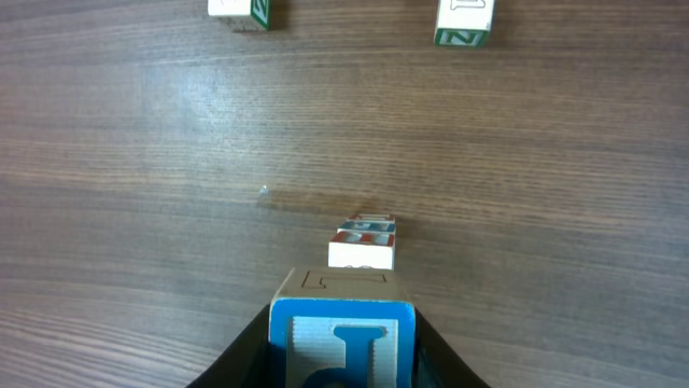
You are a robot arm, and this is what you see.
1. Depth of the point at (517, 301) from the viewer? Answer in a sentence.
The distance from the camera to the point at (517, 301) is 23.6 centimetres.
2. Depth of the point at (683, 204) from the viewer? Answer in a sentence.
The distance from the camera to the point at (683, 204) is 21.3 centimetres.
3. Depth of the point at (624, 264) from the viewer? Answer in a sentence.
The distance from the camera to the point at (624, 264) is 22.1 centimetres.
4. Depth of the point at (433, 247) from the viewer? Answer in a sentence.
The distance from the camera to the point at (433, 247) is 24.4 centimetres.
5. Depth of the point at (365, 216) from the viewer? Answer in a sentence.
The distance from the camera to the point at (365, 216) is 23.9 centimetres.
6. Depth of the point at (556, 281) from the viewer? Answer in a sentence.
The distance from the camera to the point at (556, 281) is 23.0 centimetres.
